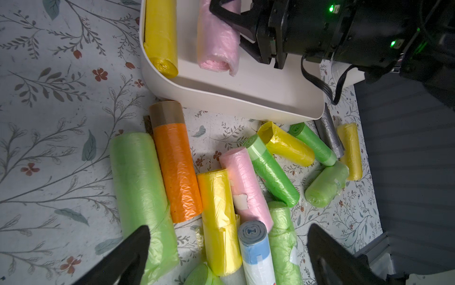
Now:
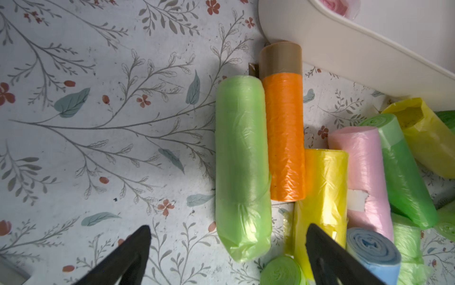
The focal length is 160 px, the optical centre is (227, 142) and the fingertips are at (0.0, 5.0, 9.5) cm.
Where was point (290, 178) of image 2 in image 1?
[185, 202]
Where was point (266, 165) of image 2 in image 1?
[163, 197]
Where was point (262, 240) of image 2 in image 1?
[168, 259]
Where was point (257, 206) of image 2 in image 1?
[155, 233]
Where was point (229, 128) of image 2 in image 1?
[121, 178]
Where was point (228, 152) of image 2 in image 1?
[123, 197]
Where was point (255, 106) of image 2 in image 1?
[144, 155]
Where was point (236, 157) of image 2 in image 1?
[131, 200]
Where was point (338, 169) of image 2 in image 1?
[220, 185]
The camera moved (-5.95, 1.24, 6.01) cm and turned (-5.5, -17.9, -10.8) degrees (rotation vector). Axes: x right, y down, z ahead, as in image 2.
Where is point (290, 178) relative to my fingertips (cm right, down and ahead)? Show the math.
In image 1: (185, 202)
Lens distortion: small
Without the rotation = (185, 202) rotated by (5.5, 17.9, 10.8) degrees = (228, 179)
Shift in x = 228 − 290 = -62 px
Pixels from centre = 228 − 227 = 1 px
Depth = (focal length × move right − pixels from centre × move ahead) ÷ shift = (160 × (-5.95) − 1 × 6.01) ÷ (-62) = (-952 − 6.01) ÷ (-62) = -958.01 ÷ (-62) = 15.5 cm
Right of the camera ≈ 6.2 cm
Down from the camera ≈ 3.3 cm
Offset = (right, down, depth) − fingertips = (6.2, 3.3, 15.5) − (0.0, 5.0, 9.5) = (6.2, -1.7, 6.0) cm
Between the fingers? no
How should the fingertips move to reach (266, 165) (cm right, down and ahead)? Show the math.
In image 1: (163, 197)
Lens distortion: small
Without the rotation = (163, 197) rotated by (5.5, 17.9, 10.8) degrees = (210, 170)
Shift in x = 210 − 266 = -56 px
Pixels from centre = 210 − 227 = -17 px
Depth = (focal length × move right − pixels from centre × move ahead) ÷ shift = (160 × (-5.95) − (-17) × 6.01) ÷ (-56) = (-952 − (-102.17)) ÷ (-56) = -849.83 ÷ (-56) = 15.2 cm
Right of the camera = (x − centre x) × depth ÷ focal length = (266 − 227) × 15.2 ÷ 160 = 3.7 cm
Down from the camera = (y − centre y) × depth ÷ focal length = (165 − 142) × 15.2 ÷ 160 = 2.2 cm
Offset = (right, down, depth) − fingertips = (3.7, 2.2, 15.2) − (0.0, 5.0, 9.5) = (3.7, -2.8, 5.7) cm
Between the fingers? no
